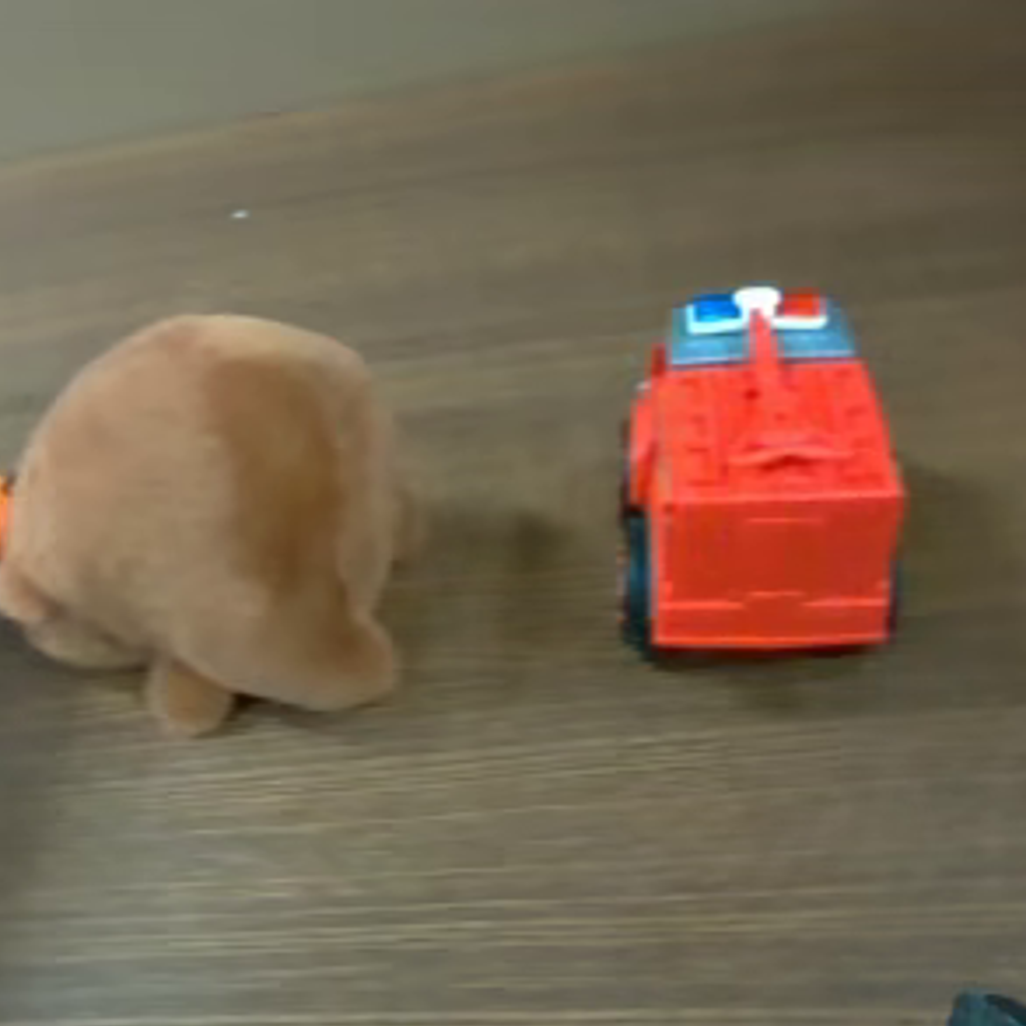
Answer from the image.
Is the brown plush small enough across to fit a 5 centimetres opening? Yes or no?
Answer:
no
